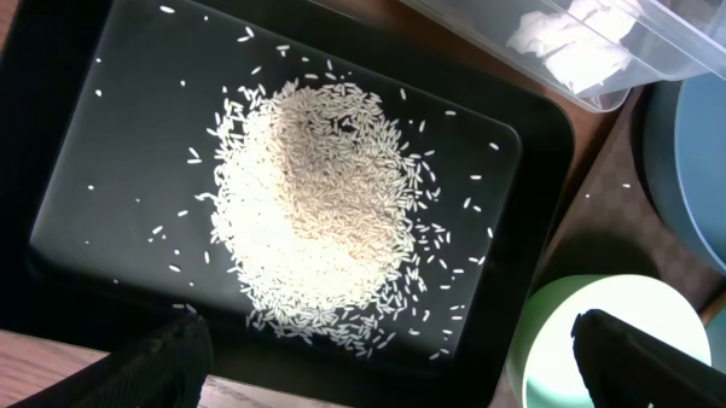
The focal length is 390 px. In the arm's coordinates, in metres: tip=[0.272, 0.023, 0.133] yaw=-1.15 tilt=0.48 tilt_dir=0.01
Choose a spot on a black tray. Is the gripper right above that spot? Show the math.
Black tray: at (68, 307)
Where the gripper would land: (340, 246)
Offset right in the picture ≈ -0.139 m
Offset up in the picture ≈ -0.027 m
Picture right, in the arm's axes = (cos(yaw), sin(yaw)) = (cos(-1.15), sin(-1.15)) = (0.408, -0.913)
Picture up, in the arm's axes = (-sin(yaw), cos(yaw)) = (0.913, 0.408)
Move = offset right · picture right + offset up · picture up = -0.139 · (0.408, -0.913) + (-0.027) · (0.913, 0.408) = (-0.081, 0.116) m
Goal = tip + move = (0.272, 0.023) + (-0.081, 0.116) = (0.191, 0.139) m
Length of the move = √((-0.081)² + 0.116²) = 0.141 m
Lined up (within 0.02 m)? 0.141 ≥ 0.02, so no
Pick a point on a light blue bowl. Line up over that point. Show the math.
Light blue bowl: at (709, 115)
Where the gripper would land: (340, 246)
Offset right in the picture ≈ 0.259 m
Offset up in the picture ≈ 0.088 m
Picture right, in the arm's axes = (cos(yaw), sin(yaw)) = (cos(-1.15), sin(-1.15)) = (0.408, -0.913)
Picture up, in the arm's axes = (-sin(yaw), cos(yaw)) = (0.913, 0.408)
Move = offset right · picture right + offset up · picture up = 0.259 · (0.408, -0.913) + 0.088 · (0.913, 0.408) = (0.186, -0.201) m
Goal = tip + move = (0.272, 0.023) + (0.186, -0.201) = (0.458, -0.178) m
Length of the move = √(0.186² + (-0.201)²) = 0.274 m
Lined up already (within 0.02 m)? 0.274 ≥ 0.02, so no
